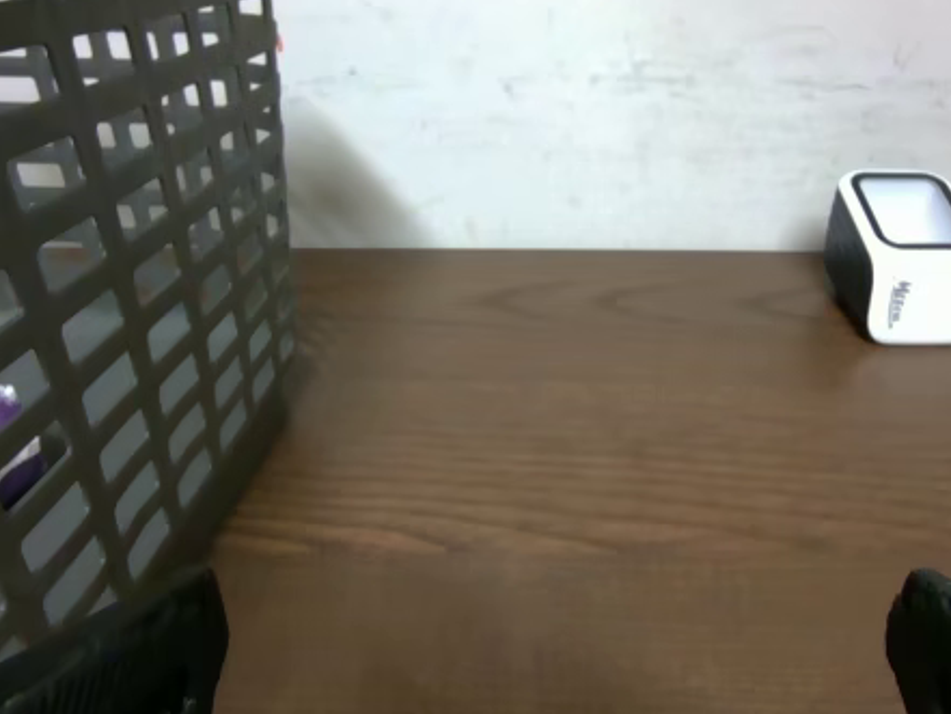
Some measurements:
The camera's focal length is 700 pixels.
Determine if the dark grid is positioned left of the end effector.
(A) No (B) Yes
(B) Yes
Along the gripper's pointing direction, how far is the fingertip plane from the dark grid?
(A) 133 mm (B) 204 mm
(B) 204 mm
